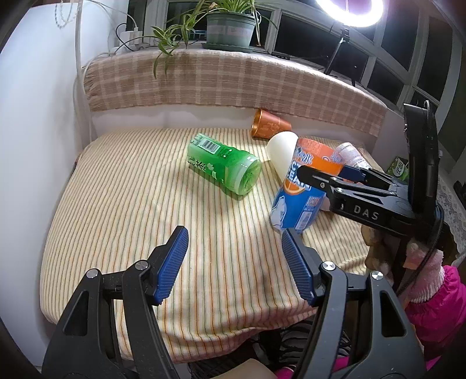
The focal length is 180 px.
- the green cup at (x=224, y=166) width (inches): 2.3
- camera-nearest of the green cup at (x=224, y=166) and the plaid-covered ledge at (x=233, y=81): green cup
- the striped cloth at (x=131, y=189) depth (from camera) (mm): 268
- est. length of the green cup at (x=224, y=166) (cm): 13.1
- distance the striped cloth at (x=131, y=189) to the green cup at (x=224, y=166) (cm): 16.3
